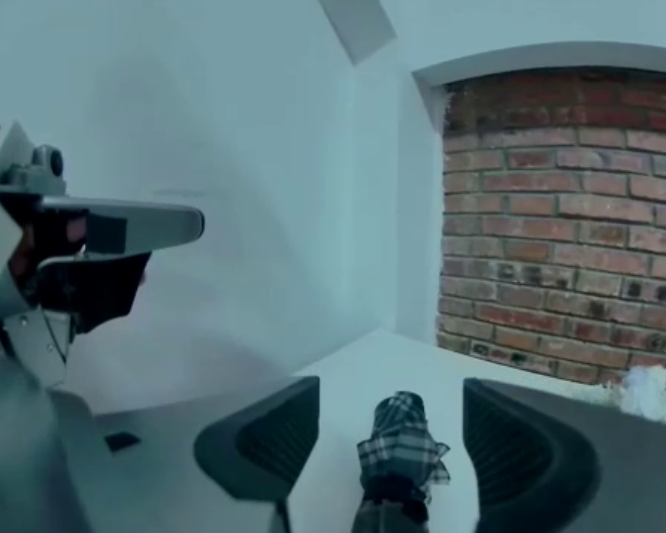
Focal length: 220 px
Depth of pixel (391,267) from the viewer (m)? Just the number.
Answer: 0.493
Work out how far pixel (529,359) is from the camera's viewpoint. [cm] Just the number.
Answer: 42.4
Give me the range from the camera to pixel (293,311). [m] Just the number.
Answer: 0.506
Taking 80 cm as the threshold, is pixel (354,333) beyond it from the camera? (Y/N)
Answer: N
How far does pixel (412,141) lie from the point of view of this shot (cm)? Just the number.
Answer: 48.0
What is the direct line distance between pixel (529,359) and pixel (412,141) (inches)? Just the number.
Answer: 25.5
